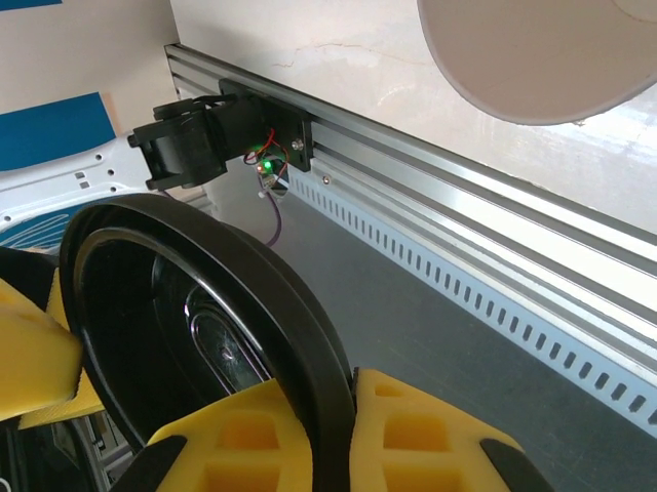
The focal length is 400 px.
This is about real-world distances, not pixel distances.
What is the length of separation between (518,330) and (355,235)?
19.4cm

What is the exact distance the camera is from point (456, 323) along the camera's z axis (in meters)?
0.37

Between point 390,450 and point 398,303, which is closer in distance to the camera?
point 390,450

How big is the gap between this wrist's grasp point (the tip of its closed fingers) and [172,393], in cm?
6.2

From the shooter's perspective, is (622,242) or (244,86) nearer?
(622,242)

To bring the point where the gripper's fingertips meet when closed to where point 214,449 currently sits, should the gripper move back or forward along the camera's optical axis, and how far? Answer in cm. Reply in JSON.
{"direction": "back", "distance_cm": 3.2}

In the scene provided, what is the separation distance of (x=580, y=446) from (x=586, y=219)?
7.72 inches

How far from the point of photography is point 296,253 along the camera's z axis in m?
0.61

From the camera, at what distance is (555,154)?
23.2 centimetres

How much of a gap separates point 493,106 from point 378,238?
285 millimetres

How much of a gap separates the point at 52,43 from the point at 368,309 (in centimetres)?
58.5

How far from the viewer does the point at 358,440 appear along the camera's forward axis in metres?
0.07

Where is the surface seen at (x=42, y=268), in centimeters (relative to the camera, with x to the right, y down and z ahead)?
(-11.2, 0.9, 15.7)

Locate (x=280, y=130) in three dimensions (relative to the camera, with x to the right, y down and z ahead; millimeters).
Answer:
(-52, -131, 459)

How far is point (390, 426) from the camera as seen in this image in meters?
0.07

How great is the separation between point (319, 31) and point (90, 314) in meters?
0.31

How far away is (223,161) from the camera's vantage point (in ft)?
1.49

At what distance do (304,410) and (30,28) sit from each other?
0.71 meters

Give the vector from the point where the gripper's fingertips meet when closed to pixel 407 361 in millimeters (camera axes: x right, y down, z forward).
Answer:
(94, 103, 383)

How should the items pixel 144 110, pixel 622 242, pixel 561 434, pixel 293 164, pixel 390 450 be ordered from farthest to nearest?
pixel 144 110, pixel 293 164, pixel 561 434, pixel 622 242, pixel 390 450

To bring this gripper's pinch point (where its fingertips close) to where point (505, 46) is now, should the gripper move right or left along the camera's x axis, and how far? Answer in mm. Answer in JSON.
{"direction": "right", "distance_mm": 64}

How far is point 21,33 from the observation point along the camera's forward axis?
55.2 cm

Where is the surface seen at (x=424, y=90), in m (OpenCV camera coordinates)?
(0.070, -0.111, 0.288)

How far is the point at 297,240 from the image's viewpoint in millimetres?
582

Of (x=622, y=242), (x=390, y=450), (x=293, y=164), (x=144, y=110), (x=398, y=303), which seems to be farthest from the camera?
(x=144, y=110)

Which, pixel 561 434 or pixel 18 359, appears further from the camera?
pixel 561 434

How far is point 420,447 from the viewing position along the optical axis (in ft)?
0.24
